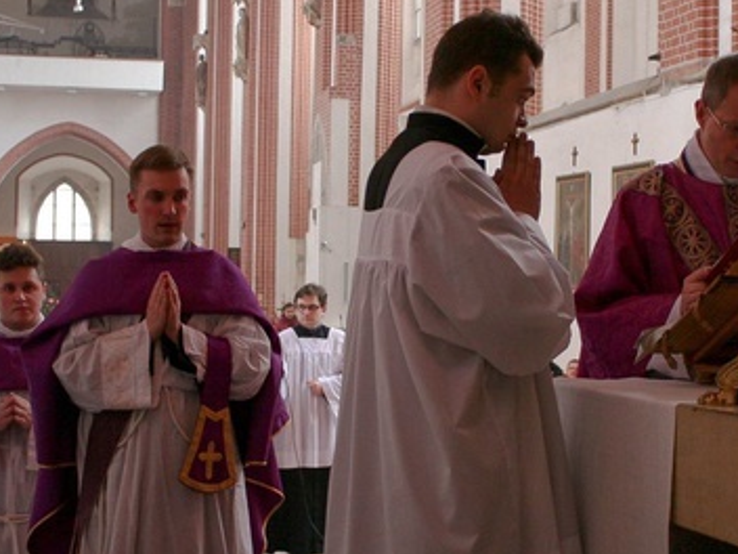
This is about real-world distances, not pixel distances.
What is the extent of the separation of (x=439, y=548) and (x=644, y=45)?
1202 cm

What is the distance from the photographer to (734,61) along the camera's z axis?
3319 millimetres

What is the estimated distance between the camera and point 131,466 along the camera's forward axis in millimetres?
4497

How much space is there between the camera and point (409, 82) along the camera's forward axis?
64.8 feet

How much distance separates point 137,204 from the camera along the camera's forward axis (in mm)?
4645

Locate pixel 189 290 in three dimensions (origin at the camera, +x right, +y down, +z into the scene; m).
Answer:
(-0.56, 0.04, 4.72)

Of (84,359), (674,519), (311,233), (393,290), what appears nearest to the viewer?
(674,519)

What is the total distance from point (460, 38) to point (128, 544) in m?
2.02

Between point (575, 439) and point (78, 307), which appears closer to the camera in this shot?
point (575, 439)

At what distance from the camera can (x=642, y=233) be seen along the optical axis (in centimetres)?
358

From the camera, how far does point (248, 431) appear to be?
4750mm

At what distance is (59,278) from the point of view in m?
42.7

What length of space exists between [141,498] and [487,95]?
6.32 ft

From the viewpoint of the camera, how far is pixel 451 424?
113 inches

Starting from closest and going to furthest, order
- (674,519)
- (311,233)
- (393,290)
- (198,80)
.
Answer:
1. (674,519)
2. (393,290)
3. (311,233)
4. (198,80)

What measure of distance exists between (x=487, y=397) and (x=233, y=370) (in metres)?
1.85

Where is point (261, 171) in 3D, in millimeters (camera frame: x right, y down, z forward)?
(-2082, -2048, 29150)

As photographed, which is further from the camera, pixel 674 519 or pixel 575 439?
pixel 575 439

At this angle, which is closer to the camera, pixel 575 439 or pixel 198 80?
pixel 575 439

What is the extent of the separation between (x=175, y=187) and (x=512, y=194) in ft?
5.79

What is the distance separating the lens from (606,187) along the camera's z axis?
11.4 meters

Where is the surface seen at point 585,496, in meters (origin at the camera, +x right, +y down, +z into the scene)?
(0.44, 0.45, 3.06)

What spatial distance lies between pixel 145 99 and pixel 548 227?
2949 centimetres
